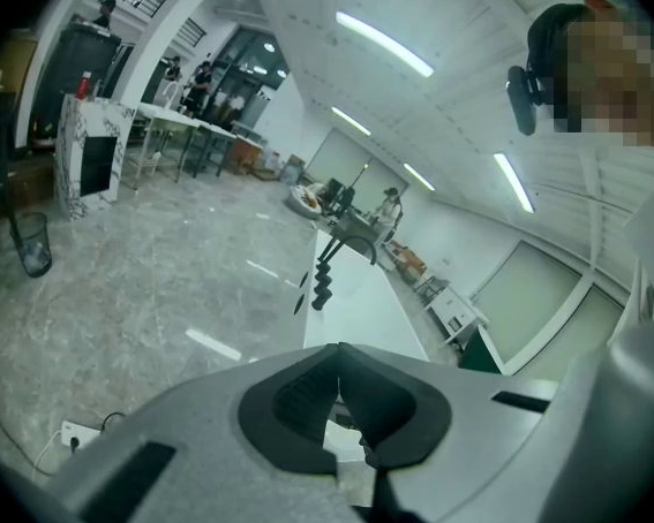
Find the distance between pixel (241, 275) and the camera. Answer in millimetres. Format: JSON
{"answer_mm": 1338}
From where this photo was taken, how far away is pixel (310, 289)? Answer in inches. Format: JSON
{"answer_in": 29.7}
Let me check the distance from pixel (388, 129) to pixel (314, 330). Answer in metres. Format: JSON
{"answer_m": 5.123}
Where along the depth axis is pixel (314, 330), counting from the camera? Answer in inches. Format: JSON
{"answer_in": 22.6}
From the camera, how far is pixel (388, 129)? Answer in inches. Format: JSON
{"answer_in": 147.0}
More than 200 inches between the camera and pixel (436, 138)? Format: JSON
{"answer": false}
